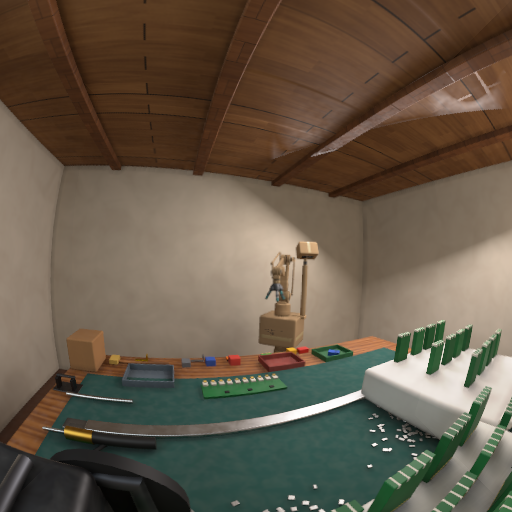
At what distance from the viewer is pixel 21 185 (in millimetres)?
1271

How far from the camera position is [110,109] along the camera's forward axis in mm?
1254

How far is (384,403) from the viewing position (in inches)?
31.91

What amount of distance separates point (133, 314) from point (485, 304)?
12.410ft

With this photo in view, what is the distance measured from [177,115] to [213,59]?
642 mm

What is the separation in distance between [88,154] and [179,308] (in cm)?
201.2

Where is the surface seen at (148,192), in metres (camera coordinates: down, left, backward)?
(-0.725, 1.227, -2.416)

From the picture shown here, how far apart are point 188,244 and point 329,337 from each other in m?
2.343

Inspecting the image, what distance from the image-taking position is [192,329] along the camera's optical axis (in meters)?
2.548

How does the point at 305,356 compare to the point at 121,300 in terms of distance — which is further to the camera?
the point at 121,300

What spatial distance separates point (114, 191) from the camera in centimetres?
227.8

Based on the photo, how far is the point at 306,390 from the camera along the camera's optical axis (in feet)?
3.546

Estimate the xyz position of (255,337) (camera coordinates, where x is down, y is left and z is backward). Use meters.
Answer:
(1.015, 0.006, -2.798)

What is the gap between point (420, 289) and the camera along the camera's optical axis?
236.8 cm

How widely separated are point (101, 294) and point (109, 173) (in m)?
1.398

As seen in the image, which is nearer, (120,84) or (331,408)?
(331,408)

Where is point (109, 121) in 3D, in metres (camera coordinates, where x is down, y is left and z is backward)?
(-1.078, 1.174, -1.402)

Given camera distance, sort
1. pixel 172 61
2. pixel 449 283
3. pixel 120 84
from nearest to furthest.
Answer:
1. pixel 172 61
2. pixel 120 84
3. pixel 449 283

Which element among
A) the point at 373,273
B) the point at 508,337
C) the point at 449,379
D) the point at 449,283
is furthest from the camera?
the point at 373,273

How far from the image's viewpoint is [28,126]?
43.46 inches

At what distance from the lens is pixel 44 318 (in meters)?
1.783

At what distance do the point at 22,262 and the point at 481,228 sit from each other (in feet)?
14.856

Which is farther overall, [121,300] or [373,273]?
[373,273]
